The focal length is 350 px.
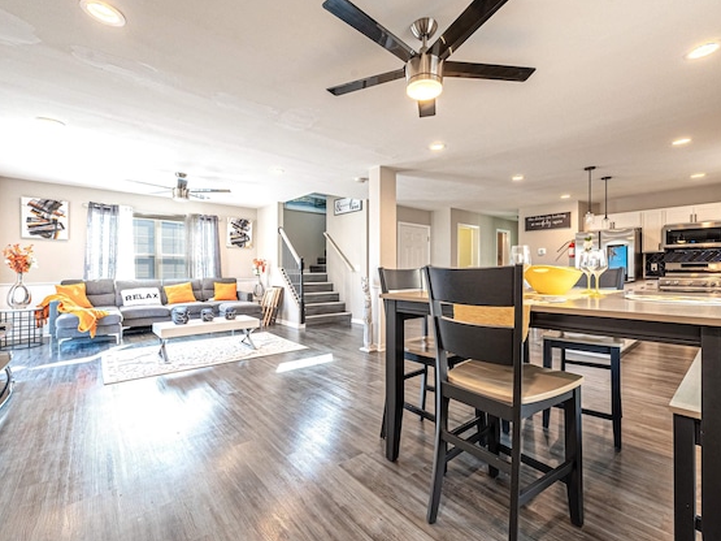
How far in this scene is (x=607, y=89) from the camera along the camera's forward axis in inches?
98.1

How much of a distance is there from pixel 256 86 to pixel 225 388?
2601 mm

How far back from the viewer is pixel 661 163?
4.27 metres

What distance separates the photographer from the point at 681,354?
3.96 meters

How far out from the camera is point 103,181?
19.1ft

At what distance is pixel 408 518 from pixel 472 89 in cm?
274

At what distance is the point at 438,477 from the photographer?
1480mm

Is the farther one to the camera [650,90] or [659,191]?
[659,191]

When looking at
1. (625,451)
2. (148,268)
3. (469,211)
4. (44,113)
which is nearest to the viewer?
(625,451)

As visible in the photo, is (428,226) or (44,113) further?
(428,226)

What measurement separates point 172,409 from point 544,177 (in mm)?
5430

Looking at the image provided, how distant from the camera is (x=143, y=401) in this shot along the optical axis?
10.0ft

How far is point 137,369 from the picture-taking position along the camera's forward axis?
395 cm

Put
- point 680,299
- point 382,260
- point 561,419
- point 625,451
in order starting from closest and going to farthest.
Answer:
point 680,299
point 625,451
point 561,419
point 382,260

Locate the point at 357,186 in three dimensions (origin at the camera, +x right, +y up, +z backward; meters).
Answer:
(-0.02, 1.40, -5.80)

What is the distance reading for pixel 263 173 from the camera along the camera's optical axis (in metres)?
5.12

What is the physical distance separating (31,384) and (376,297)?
12.2 ft

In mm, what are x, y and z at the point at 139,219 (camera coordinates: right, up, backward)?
(-4190, 983, -6921)

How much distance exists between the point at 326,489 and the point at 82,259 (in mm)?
6679

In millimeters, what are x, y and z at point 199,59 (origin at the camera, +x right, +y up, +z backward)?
(-1027, 1361, -2305)

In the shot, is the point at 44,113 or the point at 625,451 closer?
the point at 625,451

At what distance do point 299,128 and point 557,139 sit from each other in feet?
8.80

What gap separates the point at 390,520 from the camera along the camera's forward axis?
1.51m
